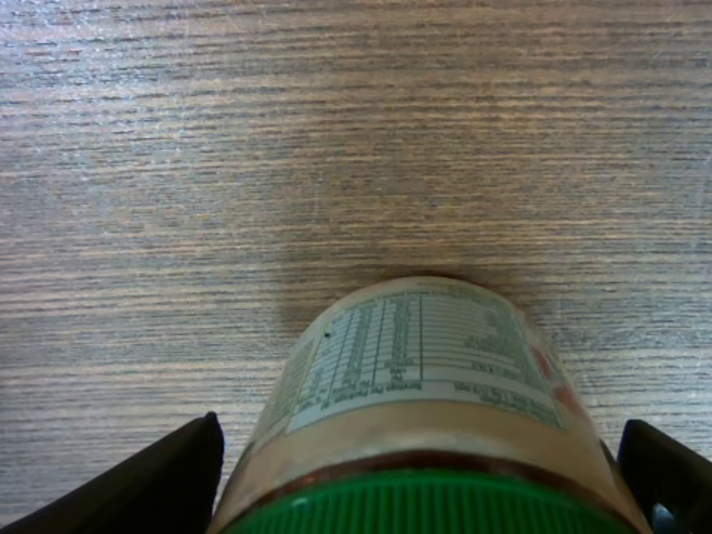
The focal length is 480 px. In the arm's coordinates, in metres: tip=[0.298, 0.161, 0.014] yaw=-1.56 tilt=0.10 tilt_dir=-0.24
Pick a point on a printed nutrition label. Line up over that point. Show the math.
Printed nutrition label: pixel (426, 343)
Where the gripper would land: (416, 371)
Gap right in the picture ≈ 0.001 m
Gap up in the picture ≈ 0.025 m
Picture right, in the arm's axes = (cos(yaw), sin(yaw)) = (cos(-1.56), sin(-1.56)) = (0.011, -1.000)
Picture up, in the arm's axes = (-sin(yaw), cos(yaw)) = (1.000, 0.011)
Move = gap right × picture right + gap up × picture up = 0.001 × (0.011, -1.000) + 0.025 × (1.000, 0.011) = (0.025, -0.001) m
Target = tip + move = (0.298, 0.161) + (0.025, -0.001) = (0.323, 0.160) m
Distance to move = √(0.025² + (-0.001)²) = 0.025 m
Lined up to begin with (within 0.02 m)? 0.025 ≥ 0.02, so no
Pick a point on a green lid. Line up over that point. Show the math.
Green lid: pixel (389, 502)
Where the gripper would land: (416, 371)
Gap right in the picture ≈ -0.004 m
Gap up in the picture ≈ 0.020 m (measured in the arm's xy plane; from this camera angle, the point appears below the landing spot)
Picture right, in the arm's axes = (cos(yaw), sin(yaw)) = (cos(-1.56), sin(-1.56)) = (0.011, -1.000)
Picture up, in the arm's axes = (-sin(yaw), cos(yaw)) = (1.000, 0.011)
Move = gap right × picture right + gap up × picture up = -0.004 × (0.011, -1.000) + 0.020 × (1.000, 0.011) = (0.020, 0.004) m
Target = tip + move = (0.298, 0.161) + (0.020, 0.004) = (0.318, 0.165) m
Distance to move = √(0.020² + 0.004²) = 0.02040 m
Lined up to begin with (within 0.02 m)? 0.02040 ≥ 0.02, so no
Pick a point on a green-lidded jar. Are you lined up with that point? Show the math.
Green-lidded jar: pixel (426, 430)
Where the gripper would land: (416, 371)
Gap right in the picture ≈ 0.000 m
Gap up in the picture ≈ 0.023 m (measured in the arm's xy plane; from this camera angle, the point appears below the landing spot)
Picture right, in the arm's axes = (cos(yaw), sin(yaw)) = (cos(-1.56), sin(-1.56)) = (0.011, -1.000)
Picture up, in the arm's axes = (-sin(yaw), cos(yaw)) = (1.000, 0.011)
Move = gap right × picture right + gap up × picture up = 0.000 × (0.011, -1.000) + 0.023 × (1.000, 0.011) = (0.023, 0.000) m
Target = tip + move = (0.298, 0.161) + (0.023, 0.000) = (0.321, 0.161) m
Distance to move = √(0.023² + 0.000²) = 0.023 m
Lined up (within 0.02 m)? 0.023 ≥ 0.02, so no
